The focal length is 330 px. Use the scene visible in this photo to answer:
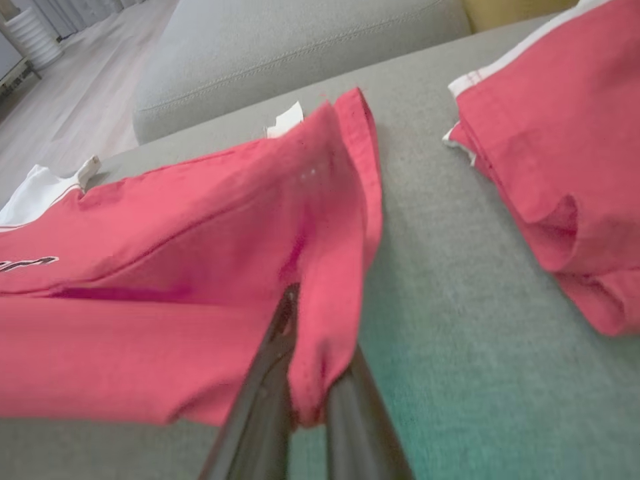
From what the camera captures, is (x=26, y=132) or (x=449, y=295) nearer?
(x=449, y=295)

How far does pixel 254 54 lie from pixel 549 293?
19.93 inches

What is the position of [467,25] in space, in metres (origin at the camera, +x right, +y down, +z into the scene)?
(0.213, -0.310, 0.501)

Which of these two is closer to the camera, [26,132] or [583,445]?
[583,445]

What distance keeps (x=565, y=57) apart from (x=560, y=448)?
0.578 ft

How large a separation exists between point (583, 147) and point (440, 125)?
0.096 metres

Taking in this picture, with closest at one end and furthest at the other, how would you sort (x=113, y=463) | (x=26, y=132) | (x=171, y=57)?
(x=113, y=463) < (x=171, y=57) < (x=26, y=132)

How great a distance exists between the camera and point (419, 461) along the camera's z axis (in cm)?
11.3

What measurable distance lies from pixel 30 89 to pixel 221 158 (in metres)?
3.095

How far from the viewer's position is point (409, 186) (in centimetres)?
19.8

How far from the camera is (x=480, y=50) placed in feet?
0.955

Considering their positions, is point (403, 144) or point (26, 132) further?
point (26, 132)

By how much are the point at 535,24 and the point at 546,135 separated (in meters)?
0.247

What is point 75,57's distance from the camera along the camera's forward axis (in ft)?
8.230

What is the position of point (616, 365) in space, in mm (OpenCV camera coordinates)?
(112, 47, 121)

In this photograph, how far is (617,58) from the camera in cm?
15.5

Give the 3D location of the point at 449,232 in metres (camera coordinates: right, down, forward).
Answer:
(0.066, -0.004, 0.172)

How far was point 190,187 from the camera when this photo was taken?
0.810 feet

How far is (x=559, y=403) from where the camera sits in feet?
0.389

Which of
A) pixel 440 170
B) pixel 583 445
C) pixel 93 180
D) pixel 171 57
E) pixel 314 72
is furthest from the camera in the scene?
pixel 171 57

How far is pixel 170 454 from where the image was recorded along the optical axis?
0.139 m

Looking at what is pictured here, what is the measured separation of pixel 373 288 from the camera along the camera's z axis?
6.39 inches

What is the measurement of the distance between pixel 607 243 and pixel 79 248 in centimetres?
29.0
